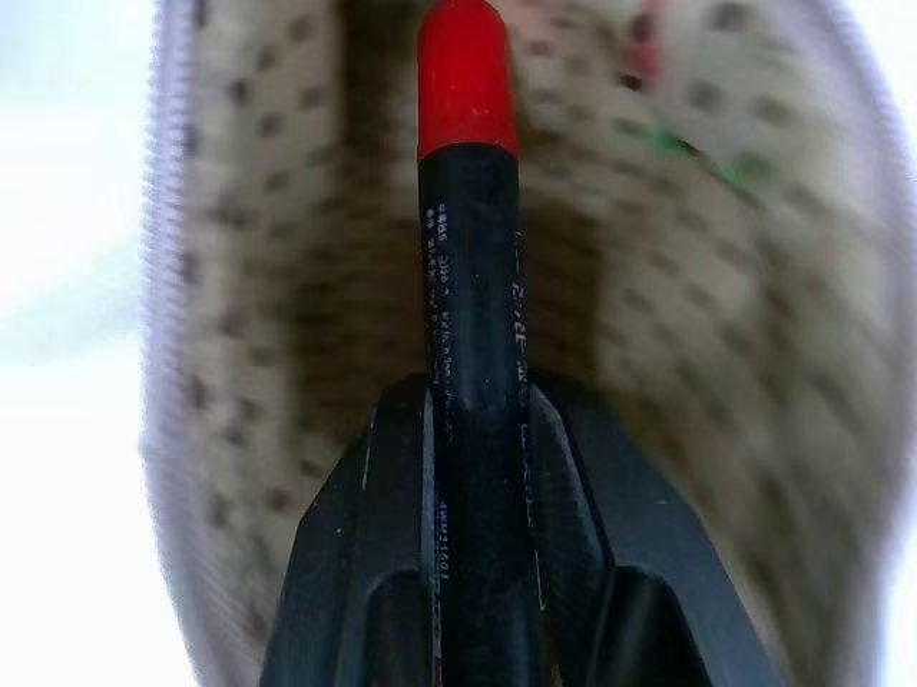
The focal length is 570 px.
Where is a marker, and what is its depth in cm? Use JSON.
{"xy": [485, 580], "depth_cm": 8.0}
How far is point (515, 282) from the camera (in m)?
0.09
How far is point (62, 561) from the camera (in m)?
0.14
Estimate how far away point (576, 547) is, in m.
0.06
